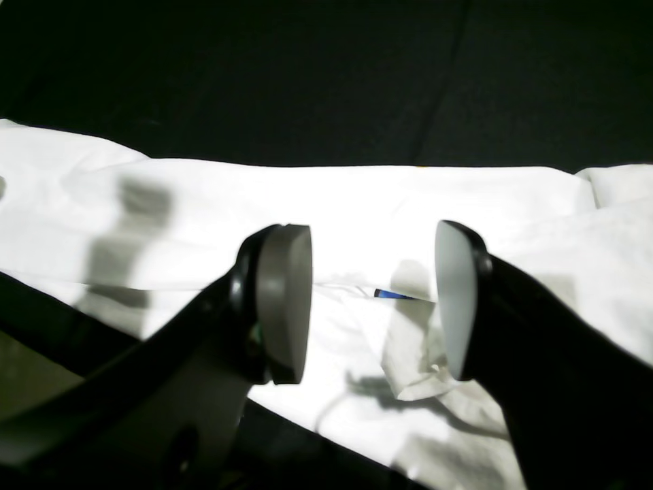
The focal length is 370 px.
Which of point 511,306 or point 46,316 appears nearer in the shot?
point 511,306

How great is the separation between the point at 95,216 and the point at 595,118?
1.386 ft

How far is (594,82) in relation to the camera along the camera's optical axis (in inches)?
10.76

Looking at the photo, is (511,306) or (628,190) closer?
(511,306)

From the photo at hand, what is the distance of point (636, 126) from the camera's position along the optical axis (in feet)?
0.836

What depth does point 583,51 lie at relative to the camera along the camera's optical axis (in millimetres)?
283

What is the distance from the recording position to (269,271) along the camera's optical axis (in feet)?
0.267

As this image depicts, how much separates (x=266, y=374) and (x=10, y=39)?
0.597 meters

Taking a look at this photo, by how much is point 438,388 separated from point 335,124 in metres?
0.224

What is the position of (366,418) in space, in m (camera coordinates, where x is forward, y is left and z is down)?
(0.243, -0.027, 0.114)

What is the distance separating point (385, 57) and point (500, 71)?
0.100 m

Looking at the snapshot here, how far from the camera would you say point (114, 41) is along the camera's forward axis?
16.80 inches

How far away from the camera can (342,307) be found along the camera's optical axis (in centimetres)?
26.8

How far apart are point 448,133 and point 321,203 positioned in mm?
117

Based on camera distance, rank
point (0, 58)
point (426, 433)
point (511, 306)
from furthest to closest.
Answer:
point (0, 58) > point (426, 433) > point (511, 306)

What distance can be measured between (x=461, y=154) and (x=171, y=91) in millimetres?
286

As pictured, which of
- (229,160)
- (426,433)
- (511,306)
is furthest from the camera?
(229,160)

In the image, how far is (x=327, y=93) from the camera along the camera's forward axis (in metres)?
0.334

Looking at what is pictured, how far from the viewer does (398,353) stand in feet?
0.813

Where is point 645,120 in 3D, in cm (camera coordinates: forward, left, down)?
(25.4, -24.1, -9.5)

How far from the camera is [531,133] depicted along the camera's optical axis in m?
0.274

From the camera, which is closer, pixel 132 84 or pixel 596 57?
pixel 596 57

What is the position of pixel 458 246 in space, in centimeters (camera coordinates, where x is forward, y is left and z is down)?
(8.8, -3.2, 0.0)
